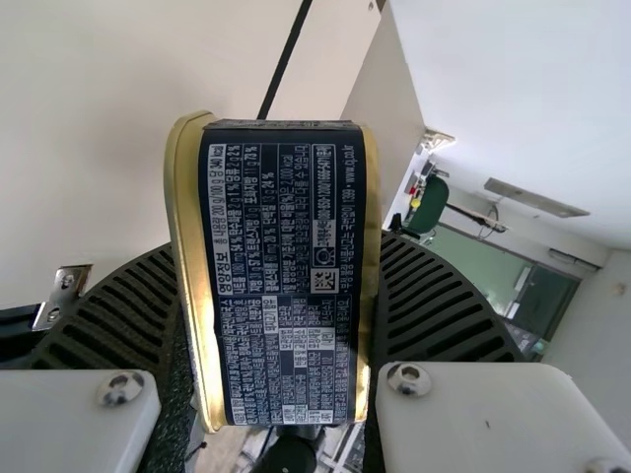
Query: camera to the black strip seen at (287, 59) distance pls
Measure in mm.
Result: The camera is 611 millimetres from the black strip seen at (287, 59).
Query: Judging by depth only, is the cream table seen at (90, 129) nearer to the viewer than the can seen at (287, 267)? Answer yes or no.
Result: No.
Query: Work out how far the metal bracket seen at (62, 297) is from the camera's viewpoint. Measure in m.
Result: About 0.426 metres from the camera.
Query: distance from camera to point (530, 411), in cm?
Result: It's about 6.2 centimetres away.
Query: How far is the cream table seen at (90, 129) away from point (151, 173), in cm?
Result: Estimated: 10.1 centimetres.
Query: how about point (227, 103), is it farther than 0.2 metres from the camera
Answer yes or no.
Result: Yes.
